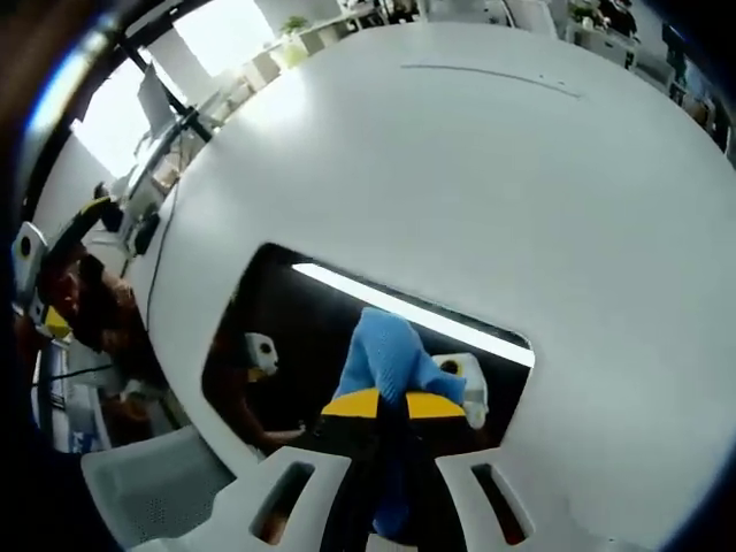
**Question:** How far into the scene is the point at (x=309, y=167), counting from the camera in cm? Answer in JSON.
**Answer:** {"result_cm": 22.8}

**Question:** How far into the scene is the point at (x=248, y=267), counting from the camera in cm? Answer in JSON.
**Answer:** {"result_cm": 19.3}

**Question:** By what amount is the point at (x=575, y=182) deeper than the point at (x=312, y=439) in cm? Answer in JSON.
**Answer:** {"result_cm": 8.0}

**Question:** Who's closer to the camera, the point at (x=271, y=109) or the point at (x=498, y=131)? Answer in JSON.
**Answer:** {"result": "point at (x=498, y=131)"}

